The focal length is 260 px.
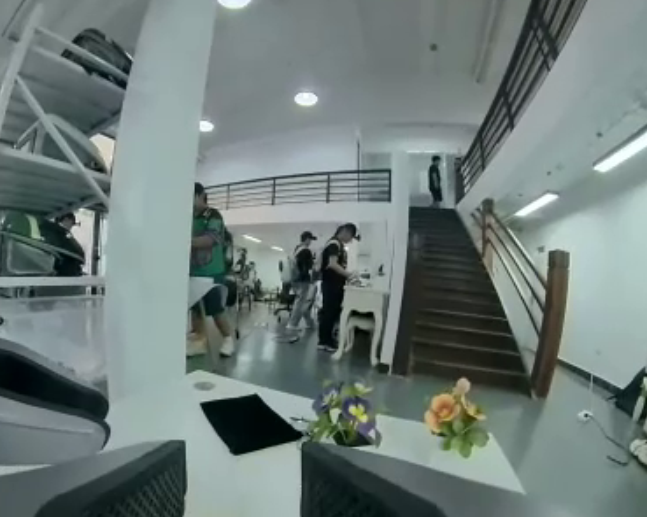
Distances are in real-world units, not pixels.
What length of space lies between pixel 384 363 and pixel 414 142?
17.450 feet

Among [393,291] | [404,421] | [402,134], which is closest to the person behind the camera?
[404,421]

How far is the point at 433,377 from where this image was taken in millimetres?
2373

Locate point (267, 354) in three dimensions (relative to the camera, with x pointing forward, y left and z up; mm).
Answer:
(2645, 565, -1015)

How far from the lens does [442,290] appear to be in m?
3.430

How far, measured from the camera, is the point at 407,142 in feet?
20.173

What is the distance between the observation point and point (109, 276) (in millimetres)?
755

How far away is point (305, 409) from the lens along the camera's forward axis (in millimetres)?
549

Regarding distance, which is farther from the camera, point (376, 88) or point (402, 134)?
point (402, 134)

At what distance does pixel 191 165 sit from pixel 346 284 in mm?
2312

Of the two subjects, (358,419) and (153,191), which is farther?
(153,191)

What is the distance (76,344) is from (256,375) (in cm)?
152.2

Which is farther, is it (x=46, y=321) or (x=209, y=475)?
(x=46, y=321)

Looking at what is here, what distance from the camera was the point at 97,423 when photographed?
8.9cm

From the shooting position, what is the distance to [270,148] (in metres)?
6.906

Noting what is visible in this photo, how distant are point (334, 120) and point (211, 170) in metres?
3.529

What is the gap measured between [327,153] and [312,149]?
36.7 cm

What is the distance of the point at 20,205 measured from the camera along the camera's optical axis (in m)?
0.883

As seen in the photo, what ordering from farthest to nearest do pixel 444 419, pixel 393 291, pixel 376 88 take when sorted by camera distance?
pixel 376 88
pixel 393 291
pixel 444 419

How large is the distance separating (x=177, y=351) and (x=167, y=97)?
3.300ft

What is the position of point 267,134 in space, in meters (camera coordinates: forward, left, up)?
(6.876, 1.328, 3.325)

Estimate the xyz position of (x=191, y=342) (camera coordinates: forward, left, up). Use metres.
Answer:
(1.861, 1.033, -0.657)

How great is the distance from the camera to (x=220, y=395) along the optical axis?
55.2cm
